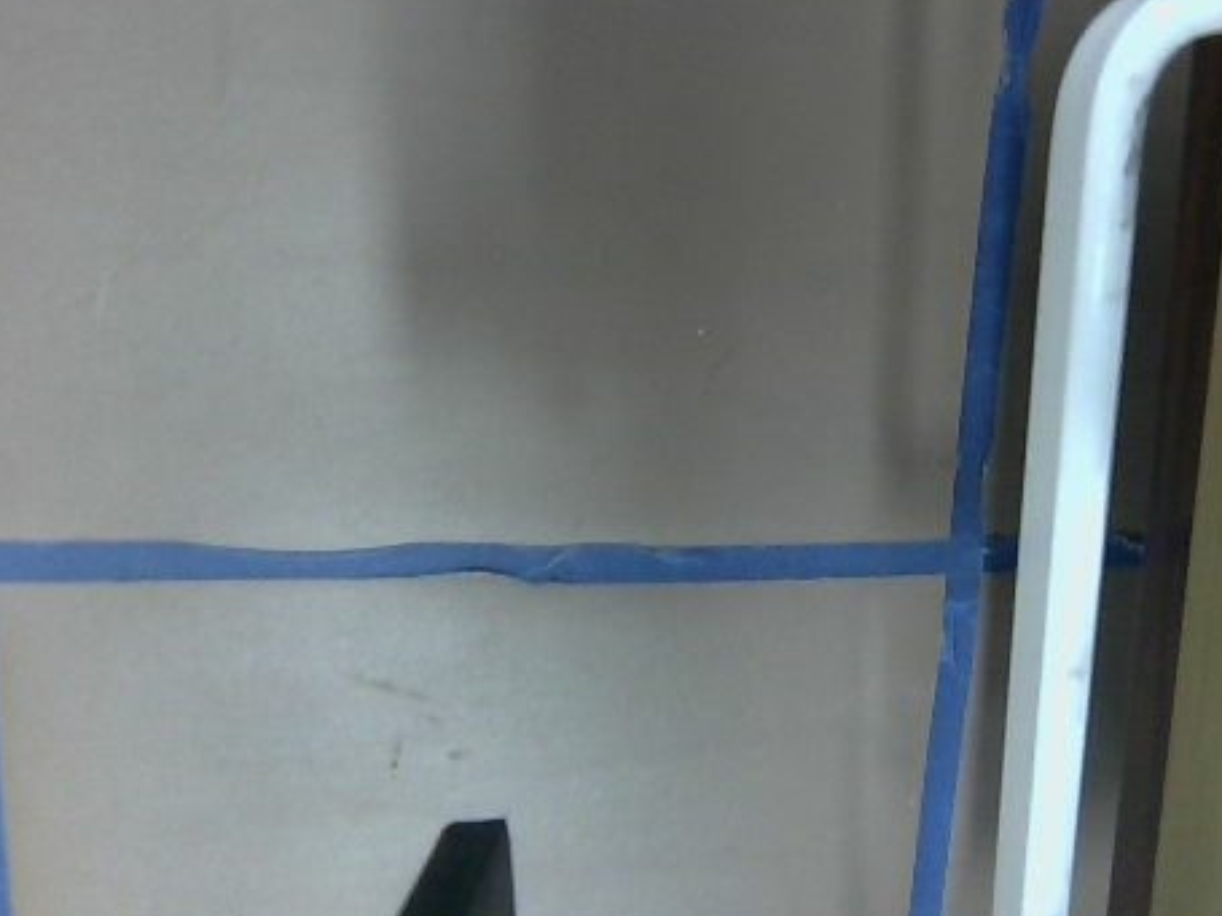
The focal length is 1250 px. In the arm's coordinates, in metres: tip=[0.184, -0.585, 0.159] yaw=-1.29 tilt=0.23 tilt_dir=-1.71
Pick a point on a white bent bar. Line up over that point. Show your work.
White bent bar: at (1118, 60)
Where the gripper would land: (686, 501)
Gap right in the image ≈ 0.054 m
Gap up in the image ≈ 0.099 m
Image right, in the arm's axes = (cos(yaw), sin(yaw)) = (cos(-1.29), sin(-1.29)) = (0.277, -0.961)
Image up, in the arm's axes = (-sin(yaw), cos(yaw)) = (0.961, 0.277)
Move = gap right × image right + gap up × image up = 0.054 × (0.277, -0.961) + 0.099 × (0.961, 0.277) = (0.110, -0.024) m
New position = tip + move = (0.184, -0.585) + (0.110, -0.024) = (0.294, -0.609) m
Length of the move = √(0.110² + (-0.024)²) = 0.113 m
Already lined up (within 0.02 m)? 0.113 ≥ 0.02, so no
